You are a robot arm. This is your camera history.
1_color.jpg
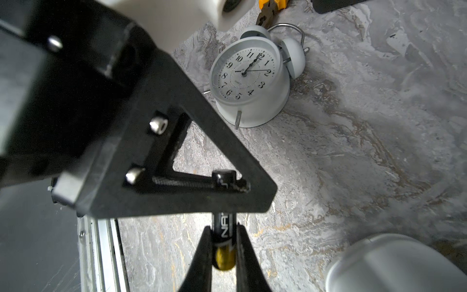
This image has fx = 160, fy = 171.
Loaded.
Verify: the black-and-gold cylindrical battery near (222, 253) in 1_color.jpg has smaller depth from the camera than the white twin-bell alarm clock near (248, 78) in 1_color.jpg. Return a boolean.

true

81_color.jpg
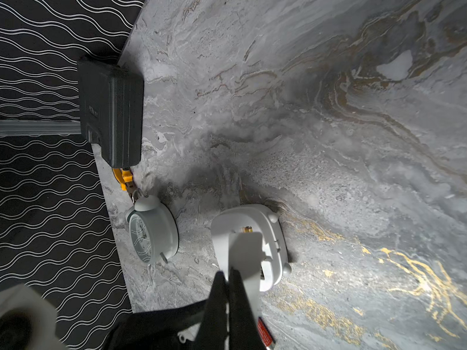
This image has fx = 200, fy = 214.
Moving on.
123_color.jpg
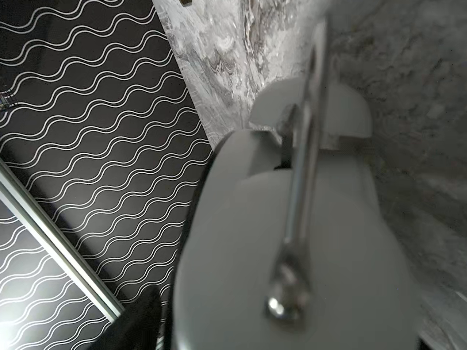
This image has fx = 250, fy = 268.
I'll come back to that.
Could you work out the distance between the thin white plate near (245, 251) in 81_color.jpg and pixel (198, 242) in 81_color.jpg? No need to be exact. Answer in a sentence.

distance from the thin white plate near (245, 251) in 81_color.jpg to pixel (198, 242) in 81_color.jpg is roughly 0.28 metres

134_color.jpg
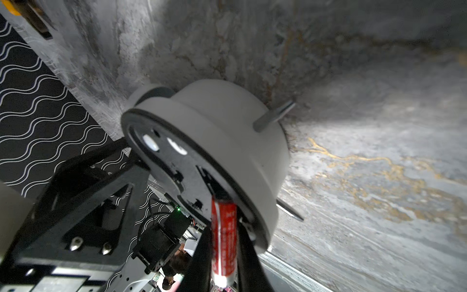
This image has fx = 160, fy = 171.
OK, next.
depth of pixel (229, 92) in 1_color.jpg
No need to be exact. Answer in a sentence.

The distance from the camera to pixel (229, 92) in 1_color.jpg is 0.22 metres.

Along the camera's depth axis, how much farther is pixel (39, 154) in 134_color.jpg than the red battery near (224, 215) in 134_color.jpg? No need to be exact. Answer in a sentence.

Along the depth axis, pixel (39, 154) in 134_color.jpg lies beyond the red battery near (224, 215) in 134_color.jpg by 0.39 metres.

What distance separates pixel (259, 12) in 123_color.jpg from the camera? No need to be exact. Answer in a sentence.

Along the camera's viewing axis, pixel (259, 12) in 123_color.jpg is 0.14 metres out.

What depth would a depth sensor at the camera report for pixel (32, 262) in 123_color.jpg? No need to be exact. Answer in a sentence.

The image puts pixel (32, 262) in 123_color.jpg at a depth of 0.61 metres.

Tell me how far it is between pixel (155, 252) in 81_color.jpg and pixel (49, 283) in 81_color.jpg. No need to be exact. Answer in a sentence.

Between pixel (155, 252) in 81_color.jpg and pixel (49, 283) in 81_color.jpg, the distance is 0.51 metres.

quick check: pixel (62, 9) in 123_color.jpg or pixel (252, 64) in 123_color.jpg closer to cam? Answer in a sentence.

Out of pixel (62, 9) in 123_color.jpg and pixel (252, 64) in 123_color.jpg, closest to the camera is pixel (252, 64) in 123_color.jpg.

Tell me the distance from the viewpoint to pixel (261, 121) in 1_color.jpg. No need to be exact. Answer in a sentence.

The estimated depth of pixel (261, 121) in 1_color.jpg from the camera is 0.23 metres.

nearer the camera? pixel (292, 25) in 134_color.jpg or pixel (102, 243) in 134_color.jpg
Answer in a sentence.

Comparing how far pixel (292, 25) in 134_color.jpg and pixel (102, 243) in 134_color.jpg are from the camera, the nearer is pixel (292, 25) in 134_color.jpg.

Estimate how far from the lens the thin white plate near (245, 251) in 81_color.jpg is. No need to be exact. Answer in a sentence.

The image puts the thin white plate near (245, 251) in 81_color.jpg at a depth of 0.09 metres.

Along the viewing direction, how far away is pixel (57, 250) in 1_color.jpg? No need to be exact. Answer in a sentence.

Pixel (57, 250) in 1_color.jpg is at a depth of 0.31 metres.

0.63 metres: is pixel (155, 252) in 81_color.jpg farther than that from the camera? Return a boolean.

false

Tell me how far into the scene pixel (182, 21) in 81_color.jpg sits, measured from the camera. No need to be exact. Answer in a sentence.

From where the picture was taken, pixel (182, 21) in 81_color.jpg is about 0.30 metres away.

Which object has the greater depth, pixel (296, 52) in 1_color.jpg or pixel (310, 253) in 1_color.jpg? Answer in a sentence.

Of pixel (296, 52) in 1_color.jpg and pixel (310, 253) in 1_color.jpg, the camera is farther from pixel (296, 52) in 1_color.jpg.

